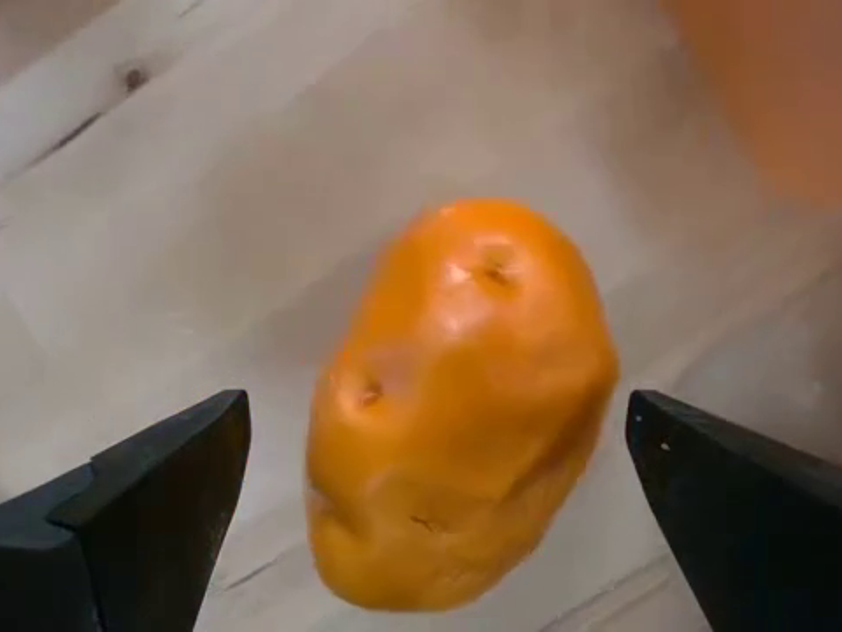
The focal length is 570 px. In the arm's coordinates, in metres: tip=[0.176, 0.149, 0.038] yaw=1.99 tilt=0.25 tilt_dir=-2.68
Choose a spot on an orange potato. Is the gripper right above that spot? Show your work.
Orange potato: pixel (460, 404)
Going straight down, the gripper lands at: (445, 419)
Error right in the image ≈ 0.002 m
Error up in the image ≈ 0.006 m
Image right, in the arm's axes = (cos(yaw), sin(yaw)) = (cos(1.99), sin(1.99)) = (-0.407, 0.913)
Image up, in the arm's axes = (-sin(yaw), cos(yaw)) = (-0.913, -0.407)
Move = error right · image right + error up · image up = 0.002 · (-0.407, 0.913) + 0.006 · (-0.913, -0.407) = (-0.006, -0.001) m
Goal = tip + move = (0.176, 0.149) + (-0.006, -0.001) = (0.170, 0.148) m
Distance to move = √((-0.006)² + (-0.001)²) = 0.006 m
Lined up (within 0.02 m)? 0.006 < 0.02, so yes
